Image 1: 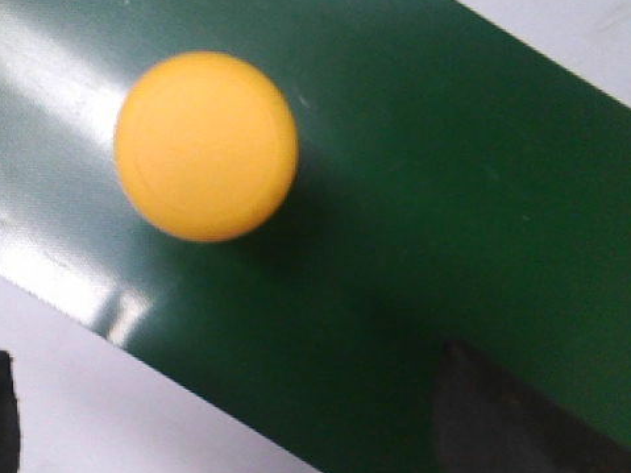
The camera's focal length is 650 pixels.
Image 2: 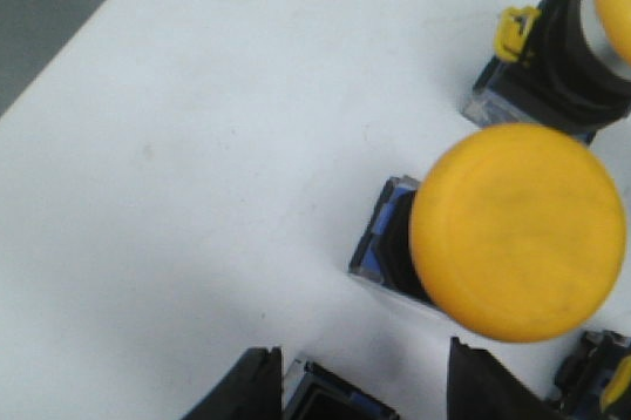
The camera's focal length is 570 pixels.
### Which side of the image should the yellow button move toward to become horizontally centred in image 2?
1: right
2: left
2

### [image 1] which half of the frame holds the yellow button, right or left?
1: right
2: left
2

